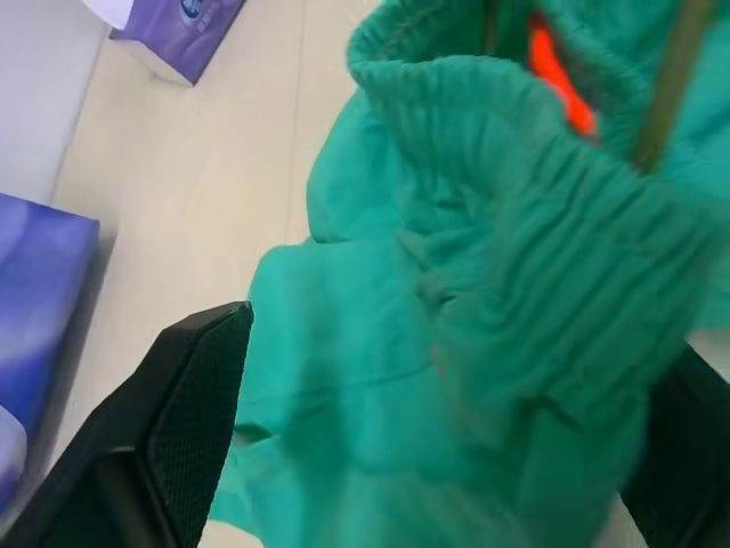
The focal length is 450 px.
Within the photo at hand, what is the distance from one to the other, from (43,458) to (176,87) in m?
0.35

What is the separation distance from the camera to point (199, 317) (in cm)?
8.4

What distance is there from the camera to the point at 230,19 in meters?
0.42

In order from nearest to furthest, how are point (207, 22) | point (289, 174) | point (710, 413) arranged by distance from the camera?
point (710, 413) < point (289, 174) < point (207, 22)

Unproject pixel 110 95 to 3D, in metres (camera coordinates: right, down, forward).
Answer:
(-0.308, -0.219, 0.533)

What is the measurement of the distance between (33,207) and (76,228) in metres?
0.03

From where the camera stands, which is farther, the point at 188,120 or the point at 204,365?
the point at 188,120

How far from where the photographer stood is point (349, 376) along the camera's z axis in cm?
13.0

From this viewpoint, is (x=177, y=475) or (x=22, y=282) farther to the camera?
(x=22, y=282)

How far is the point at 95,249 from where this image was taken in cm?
42.0

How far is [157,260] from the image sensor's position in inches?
14.10

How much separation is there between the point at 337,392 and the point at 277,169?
21.9 centimetres

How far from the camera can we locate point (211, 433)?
7.7 cm

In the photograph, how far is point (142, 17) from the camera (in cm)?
38.7

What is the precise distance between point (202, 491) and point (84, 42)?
73.2 centimetres

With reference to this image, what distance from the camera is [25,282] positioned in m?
0.34

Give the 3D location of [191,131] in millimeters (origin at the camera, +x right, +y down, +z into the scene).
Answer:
(-157, -131, 402)

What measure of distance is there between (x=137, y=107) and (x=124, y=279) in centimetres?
21.7

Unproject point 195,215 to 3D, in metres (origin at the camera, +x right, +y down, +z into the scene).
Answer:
(-0.133, -0.048, 0.351)

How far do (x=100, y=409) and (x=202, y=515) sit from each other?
0.082ft

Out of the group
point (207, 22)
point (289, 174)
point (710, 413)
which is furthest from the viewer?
point (207, 22)

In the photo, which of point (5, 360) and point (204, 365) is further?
point (5, 360)

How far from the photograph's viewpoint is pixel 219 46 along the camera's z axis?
0.43 meters
